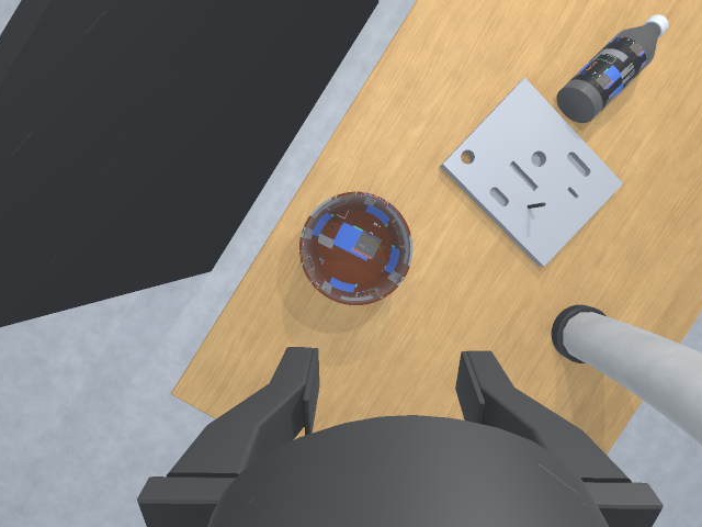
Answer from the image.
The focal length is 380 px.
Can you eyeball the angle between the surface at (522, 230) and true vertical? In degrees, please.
Around 90°.
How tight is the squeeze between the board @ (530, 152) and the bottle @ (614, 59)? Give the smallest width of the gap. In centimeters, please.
Around 1.6 cm.
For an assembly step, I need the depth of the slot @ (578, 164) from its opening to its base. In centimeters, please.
Around 1.1 cm.
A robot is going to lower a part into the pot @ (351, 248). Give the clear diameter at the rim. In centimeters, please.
Around 13.7 cm.
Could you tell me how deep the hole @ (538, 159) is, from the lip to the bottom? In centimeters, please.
Around 1.7 cm.
